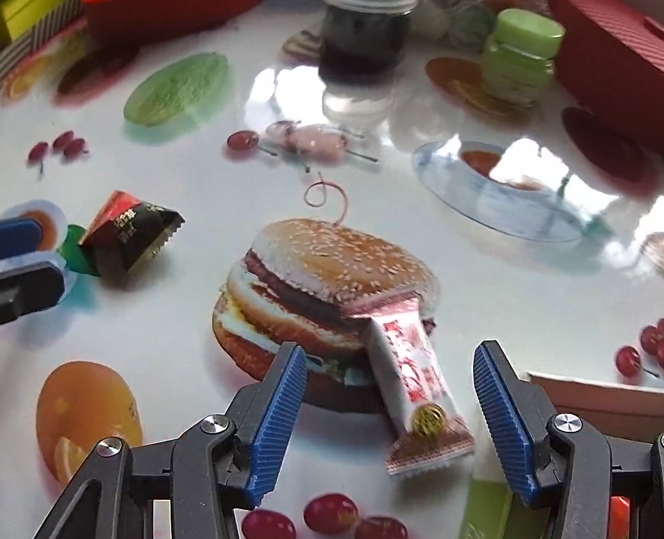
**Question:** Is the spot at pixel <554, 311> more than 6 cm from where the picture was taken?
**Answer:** Yes

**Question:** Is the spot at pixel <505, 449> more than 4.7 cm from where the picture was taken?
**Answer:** Yes

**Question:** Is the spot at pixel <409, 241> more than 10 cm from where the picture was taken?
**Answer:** Yes

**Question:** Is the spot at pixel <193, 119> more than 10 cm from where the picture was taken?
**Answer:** Yes

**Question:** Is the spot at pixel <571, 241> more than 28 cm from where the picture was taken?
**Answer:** No

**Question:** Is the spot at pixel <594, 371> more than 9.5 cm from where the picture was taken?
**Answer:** Yes

